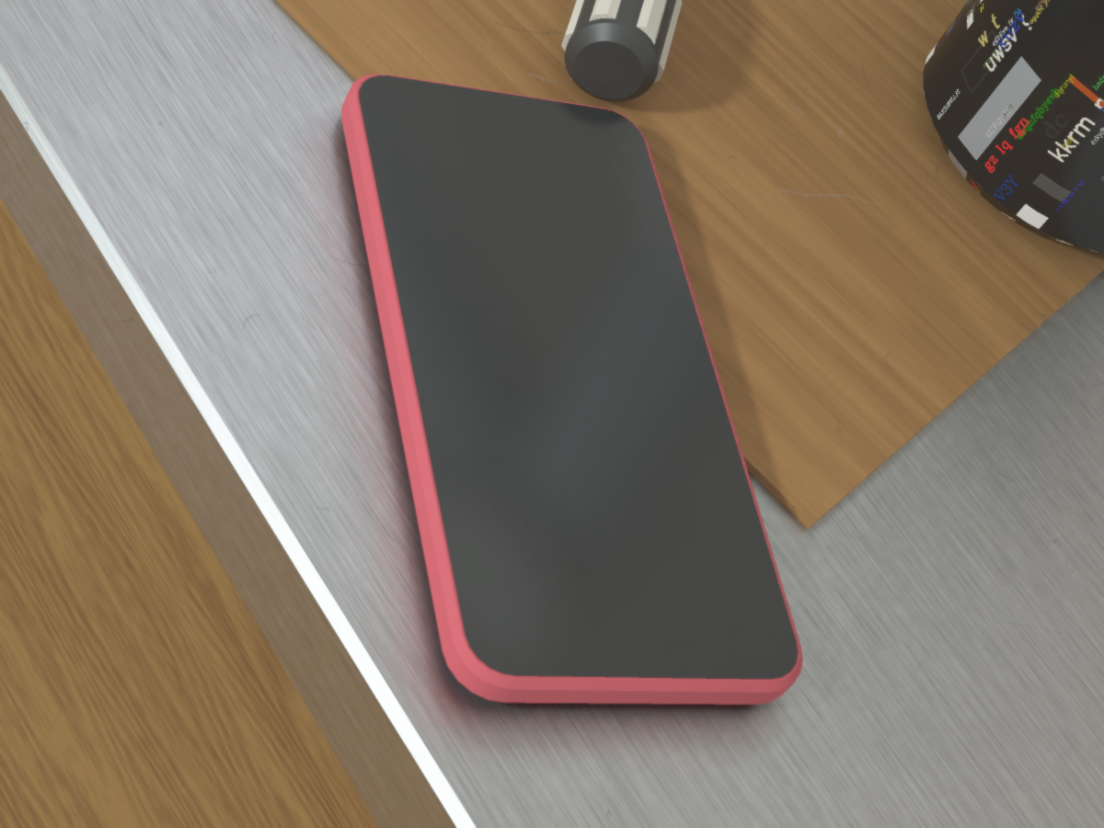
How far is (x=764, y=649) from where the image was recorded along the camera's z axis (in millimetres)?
387

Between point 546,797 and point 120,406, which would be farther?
point 120,406

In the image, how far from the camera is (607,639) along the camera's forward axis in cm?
37.2

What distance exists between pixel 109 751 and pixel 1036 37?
100.8 centimetres

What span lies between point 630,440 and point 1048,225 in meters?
0.164

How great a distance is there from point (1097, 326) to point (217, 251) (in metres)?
0.237

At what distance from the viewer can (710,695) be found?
37.8 cm

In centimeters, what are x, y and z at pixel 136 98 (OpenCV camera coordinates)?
(-9.0, -6.8, 42.2)

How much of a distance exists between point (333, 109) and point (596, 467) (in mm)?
110

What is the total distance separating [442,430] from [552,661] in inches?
2.11

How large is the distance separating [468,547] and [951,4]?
0.924ft

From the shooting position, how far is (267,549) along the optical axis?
376 mm

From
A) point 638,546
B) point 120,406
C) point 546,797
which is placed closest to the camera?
point 546,797

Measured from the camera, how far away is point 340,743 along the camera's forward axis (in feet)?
1.227

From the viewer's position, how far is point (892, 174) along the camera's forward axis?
51.2 cm

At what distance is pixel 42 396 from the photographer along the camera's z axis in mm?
1493

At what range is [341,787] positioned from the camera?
1.396m

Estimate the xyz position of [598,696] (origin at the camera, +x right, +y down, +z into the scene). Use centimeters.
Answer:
(0.9, 5.3, 36.9)

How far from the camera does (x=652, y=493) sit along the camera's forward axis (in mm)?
399

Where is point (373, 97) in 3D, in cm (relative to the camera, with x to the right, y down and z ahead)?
(-4.0, -7.1, 43.7)

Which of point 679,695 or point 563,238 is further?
point 563,238

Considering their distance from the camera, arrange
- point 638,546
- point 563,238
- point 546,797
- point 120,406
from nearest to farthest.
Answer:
point 546,797 → point 638,546 → point 563,238 → point 120,406

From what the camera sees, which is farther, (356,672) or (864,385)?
(864,385)
